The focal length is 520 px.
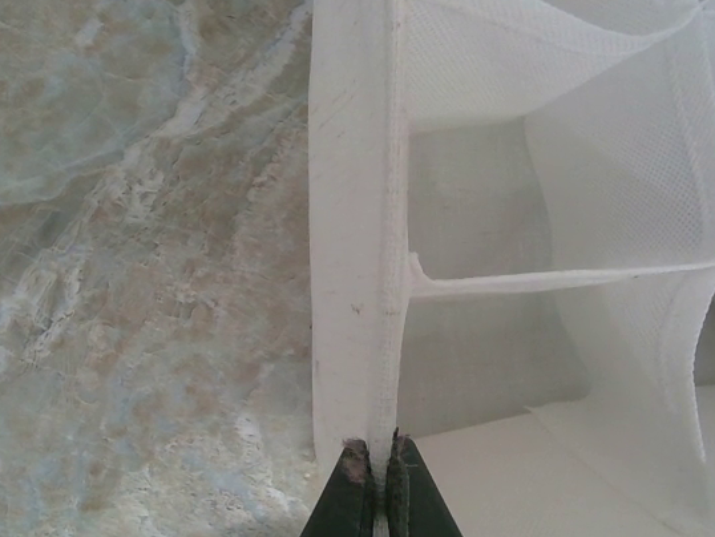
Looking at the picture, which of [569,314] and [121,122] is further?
[569,314]

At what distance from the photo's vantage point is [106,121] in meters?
0.17

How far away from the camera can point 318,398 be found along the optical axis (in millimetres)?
172

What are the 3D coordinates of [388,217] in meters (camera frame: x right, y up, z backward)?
(0.006, 0.009, -0.092)

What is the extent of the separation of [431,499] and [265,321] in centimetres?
12.0

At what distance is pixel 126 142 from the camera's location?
0.17 m

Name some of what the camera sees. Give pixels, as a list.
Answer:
- organizer (351, 233)

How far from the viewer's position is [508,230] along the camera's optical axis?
201 millimetres

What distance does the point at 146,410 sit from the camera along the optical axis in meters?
0.17

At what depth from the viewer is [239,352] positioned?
0.588 ft

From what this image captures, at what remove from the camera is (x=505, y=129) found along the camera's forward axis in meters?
0.20

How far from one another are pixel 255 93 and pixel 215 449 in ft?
0.40

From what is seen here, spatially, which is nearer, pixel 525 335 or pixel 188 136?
pixel 188 136

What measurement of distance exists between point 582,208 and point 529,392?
74 mm

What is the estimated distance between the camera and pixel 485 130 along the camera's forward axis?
199 millimetres

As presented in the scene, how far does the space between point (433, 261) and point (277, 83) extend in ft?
0.28

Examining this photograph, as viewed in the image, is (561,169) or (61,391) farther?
(561,169)

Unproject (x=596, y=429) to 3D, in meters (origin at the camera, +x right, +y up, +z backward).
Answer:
(0.093, -0.063, -0.197)
